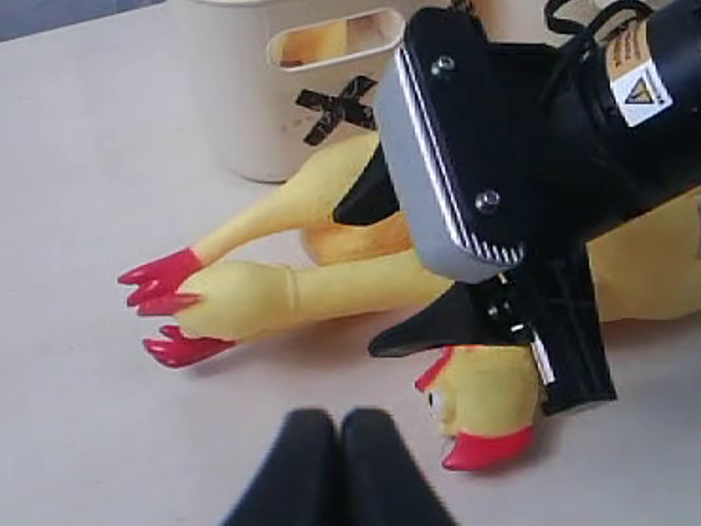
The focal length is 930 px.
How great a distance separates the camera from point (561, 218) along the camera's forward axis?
1.008 ft

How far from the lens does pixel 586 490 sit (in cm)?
44.5

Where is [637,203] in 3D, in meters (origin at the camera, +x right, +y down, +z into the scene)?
(0.092, -0.019, 0.303)

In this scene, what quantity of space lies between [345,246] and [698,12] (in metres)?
0.249

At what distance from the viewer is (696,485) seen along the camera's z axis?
445 millimetres

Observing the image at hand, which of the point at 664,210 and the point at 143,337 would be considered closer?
the point at 664,210

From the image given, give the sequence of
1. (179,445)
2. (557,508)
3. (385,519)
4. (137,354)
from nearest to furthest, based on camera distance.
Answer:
(385,519)
(557,508)
(179,445)
(137,354)

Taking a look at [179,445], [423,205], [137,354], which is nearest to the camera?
[423,205]

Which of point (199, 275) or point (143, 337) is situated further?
point (143, 337)

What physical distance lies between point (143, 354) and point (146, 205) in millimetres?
120

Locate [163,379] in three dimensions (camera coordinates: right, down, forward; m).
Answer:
(-0.100, 0.062, 0.500)

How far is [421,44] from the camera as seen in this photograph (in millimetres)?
288

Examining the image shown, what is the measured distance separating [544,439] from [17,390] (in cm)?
27.6

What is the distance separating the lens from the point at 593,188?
0.984ft

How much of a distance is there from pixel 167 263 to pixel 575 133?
22.8 centimetres

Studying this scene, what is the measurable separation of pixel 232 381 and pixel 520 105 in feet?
0.840

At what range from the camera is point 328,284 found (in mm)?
449

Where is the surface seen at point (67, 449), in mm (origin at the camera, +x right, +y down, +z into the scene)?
(-143, 94, 475)

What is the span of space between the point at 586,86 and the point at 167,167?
378 mm

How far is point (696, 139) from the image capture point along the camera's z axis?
28.1cm

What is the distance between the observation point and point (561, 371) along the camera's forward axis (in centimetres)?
30.1

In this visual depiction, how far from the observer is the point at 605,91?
0.954 feet

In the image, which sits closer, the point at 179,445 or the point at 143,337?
the point at 179,445
